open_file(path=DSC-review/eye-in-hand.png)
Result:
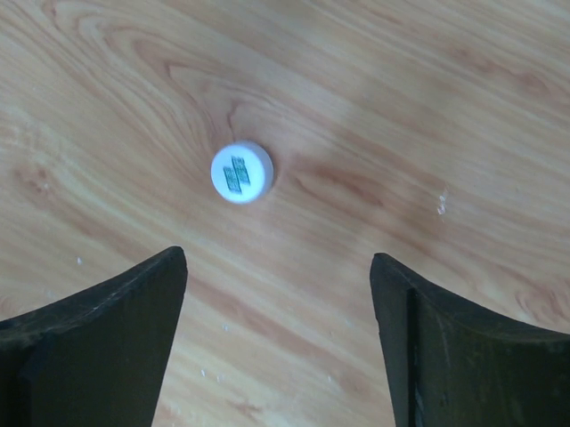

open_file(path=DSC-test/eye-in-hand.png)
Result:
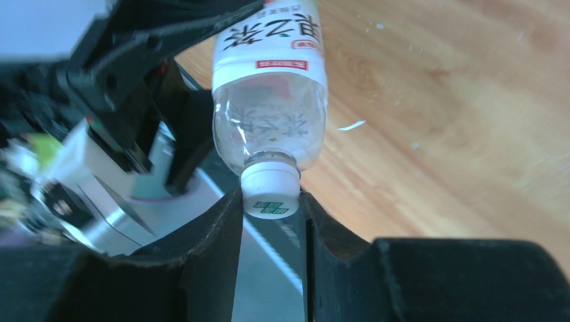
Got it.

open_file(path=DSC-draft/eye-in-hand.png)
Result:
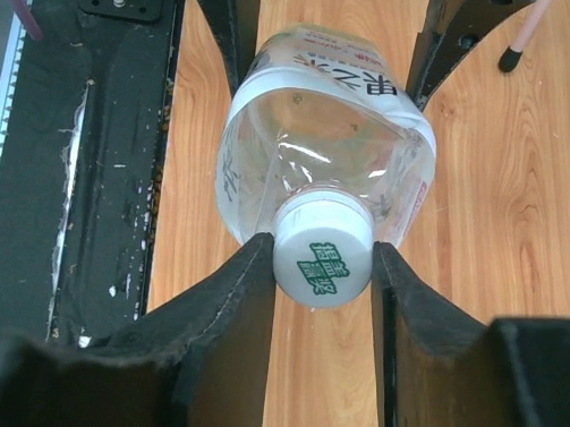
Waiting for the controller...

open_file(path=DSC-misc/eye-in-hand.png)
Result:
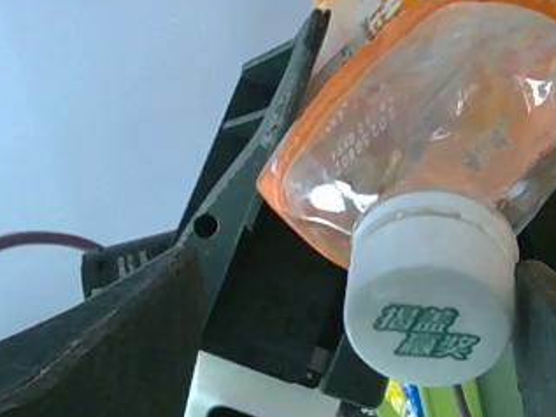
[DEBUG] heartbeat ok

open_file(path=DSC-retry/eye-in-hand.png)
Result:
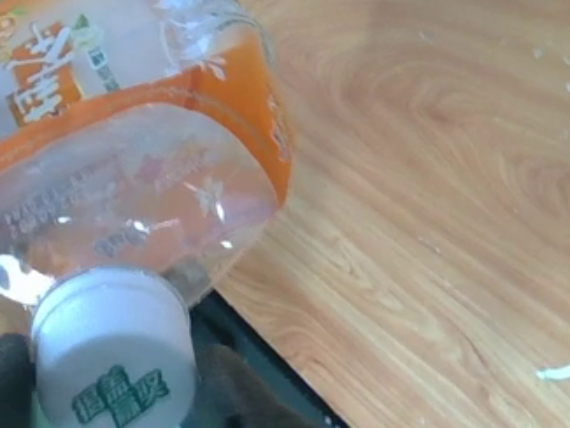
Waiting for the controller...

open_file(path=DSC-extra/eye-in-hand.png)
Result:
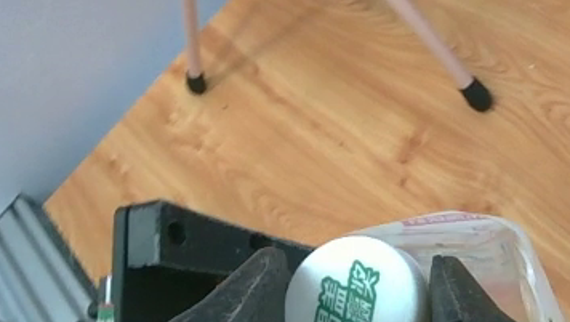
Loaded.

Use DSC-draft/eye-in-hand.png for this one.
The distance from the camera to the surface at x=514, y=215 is 48.1 cm.
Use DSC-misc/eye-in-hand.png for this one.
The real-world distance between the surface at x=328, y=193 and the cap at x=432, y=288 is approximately 4.6 cm.
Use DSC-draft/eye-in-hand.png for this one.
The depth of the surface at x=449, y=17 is 17.2 cm.
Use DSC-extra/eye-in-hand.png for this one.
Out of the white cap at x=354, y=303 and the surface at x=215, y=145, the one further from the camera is the surface at x=215, y=145.
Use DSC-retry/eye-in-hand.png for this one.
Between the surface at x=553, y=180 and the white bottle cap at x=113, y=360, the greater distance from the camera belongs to the surface at x=553, y=180.
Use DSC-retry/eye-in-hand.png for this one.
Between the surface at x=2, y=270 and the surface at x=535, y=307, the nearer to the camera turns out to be the surface at x=2, y=270.
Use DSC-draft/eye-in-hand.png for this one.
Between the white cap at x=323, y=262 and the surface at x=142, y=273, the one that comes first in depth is the white cap at x=323, y=262.
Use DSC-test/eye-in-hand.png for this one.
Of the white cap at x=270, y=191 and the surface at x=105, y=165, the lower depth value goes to the white cap at x=270, y=191.
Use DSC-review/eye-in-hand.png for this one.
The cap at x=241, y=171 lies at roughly 18.8 cm from the camera.
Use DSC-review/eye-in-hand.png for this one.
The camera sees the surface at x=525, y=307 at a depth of 18.5 cm.
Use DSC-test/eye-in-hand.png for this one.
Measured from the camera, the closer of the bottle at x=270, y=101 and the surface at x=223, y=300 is the surface at x=223, y=300.
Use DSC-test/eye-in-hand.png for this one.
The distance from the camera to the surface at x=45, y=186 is 14.5 cm.
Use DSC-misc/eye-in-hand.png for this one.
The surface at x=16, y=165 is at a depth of 74.5 cm.
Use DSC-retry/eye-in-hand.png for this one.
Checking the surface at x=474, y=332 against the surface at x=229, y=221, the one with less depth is the surface at x=229, y=221.
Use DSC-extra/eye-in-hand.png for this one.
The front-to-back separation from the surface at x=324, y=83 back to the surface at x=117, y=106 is 15.7 cm.
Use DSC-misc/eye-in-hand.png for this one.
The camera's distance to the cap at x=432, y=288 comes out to 13.2 cm.
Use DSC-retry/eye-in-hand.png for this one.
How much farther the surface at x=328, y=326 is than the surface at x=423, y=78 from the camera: 7.0 cm.
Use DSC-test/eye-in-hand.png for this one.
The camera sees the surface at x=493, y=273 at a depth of 3.2 cm.
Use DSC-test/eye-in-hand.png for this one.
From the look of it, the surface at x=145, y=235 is 17.0 cm from the camera.
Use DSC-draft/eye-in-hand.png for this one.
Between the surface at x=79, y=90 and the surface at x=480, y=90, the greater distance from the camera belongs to the surface at x=480, y=90.
